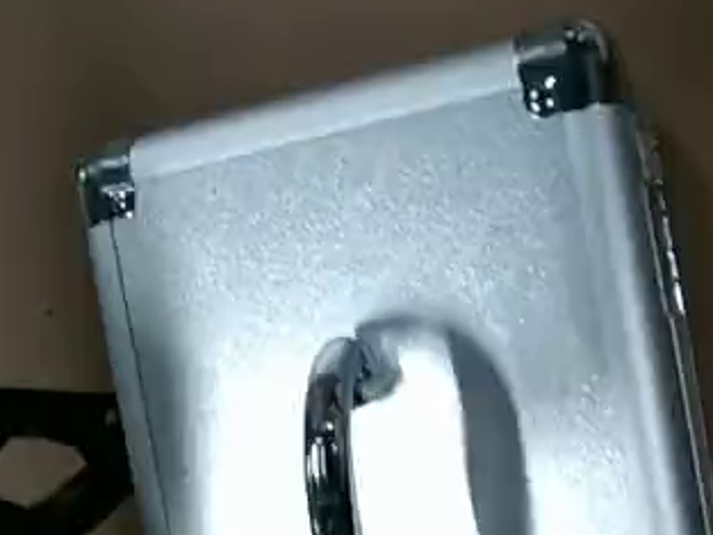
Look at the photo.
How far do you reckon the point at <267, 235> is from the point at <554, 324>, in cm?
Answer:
~7.8 cm
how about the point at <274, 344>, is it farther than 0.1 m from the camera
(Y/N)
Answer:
Y
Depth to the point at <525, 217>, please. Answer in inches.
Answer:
About 8.3 in from the camera.
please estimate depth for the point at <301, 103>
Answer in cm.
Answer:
It's roughly 23.1 cm from the lens.
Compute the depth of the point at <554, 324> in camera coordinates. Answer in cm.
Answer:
I'd estimate 20.9 cm.
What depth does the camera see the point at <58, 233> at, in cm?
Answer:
It's 45.9 cm away.
